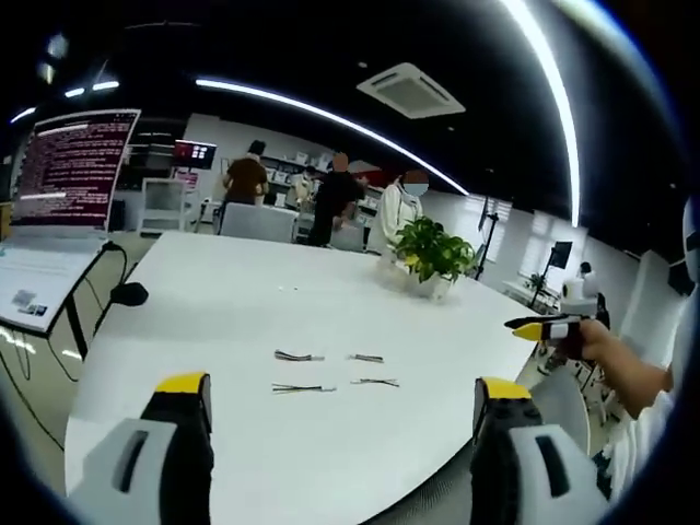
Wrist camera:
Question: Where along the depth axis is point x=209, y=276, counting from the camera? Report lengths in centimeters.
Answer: Somewhere near 59.0 cm.

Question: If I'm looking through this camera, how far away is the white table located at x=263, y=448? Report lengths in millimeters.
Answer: I'd estimate 201 mm.

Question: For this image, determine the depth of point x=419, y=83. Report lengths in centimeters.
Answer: Close to 172.0 cm.

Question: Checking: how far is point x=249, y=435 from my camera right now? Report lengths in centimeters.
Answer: It's 21.2 cm away.

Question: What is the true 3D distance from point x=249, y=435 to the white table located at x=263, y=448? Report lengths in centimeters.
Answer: It comes to 2.4 cm.

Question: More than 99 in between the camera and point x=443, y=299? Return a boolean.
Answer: false

